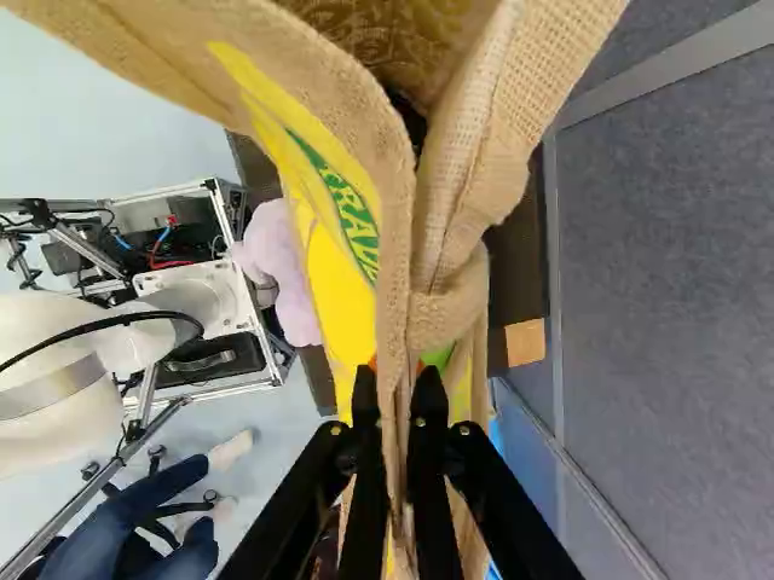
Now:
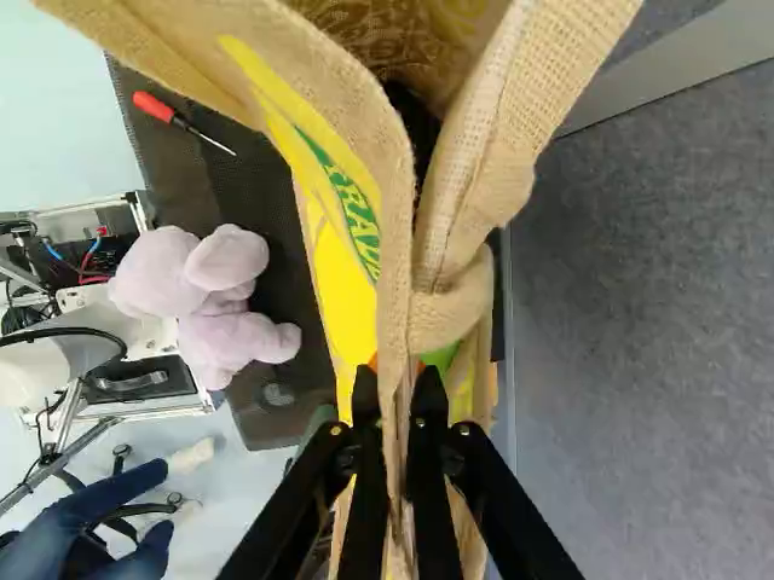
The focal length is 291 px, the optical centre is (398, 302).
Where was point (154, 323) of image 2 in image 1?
[231, 301]
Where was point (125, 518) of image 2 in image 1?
[160, 520]
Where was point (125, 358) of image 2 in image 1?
[201, 337]
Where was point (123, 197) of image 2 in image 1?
[203, 184]
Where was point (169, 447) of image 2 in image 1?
[207, 442]
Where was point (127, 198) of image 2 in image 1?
[207, 185]
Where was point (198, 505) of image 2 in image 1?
[234, 502]
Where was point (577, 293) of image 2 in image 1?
[637, 230]
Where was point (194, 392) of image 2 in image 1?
[260, 369]
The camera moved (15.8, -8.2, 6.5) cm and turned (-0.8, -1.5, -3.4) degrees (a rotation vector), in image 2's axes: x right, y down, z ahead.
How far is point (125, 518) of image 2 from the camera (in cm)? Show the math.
Match in image 1: (160, 520)
Lens distortion: too large to triangulate
Depth by eye ≈ 146.3 cm
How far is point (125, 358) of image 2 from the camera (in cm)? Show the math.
Match in image 1: (201, 337)
Lens distortion: small
Without the rotation = (201, 337) rotated by (0.8, 1.5, 3.4) degrees = (211, 321)
Shift in x = 211 - 125 = 86 px
Pixels from centre = 211 - 398 = -187 px
Depth = (focal length · move right - pixels from centre · move ahead) / shift = (291 · 15.8 - (-187) · 6.5) / 86 = (4597.8 - (-1215.5)) / 86 = 5813.3 / 86 = 67.6 cm
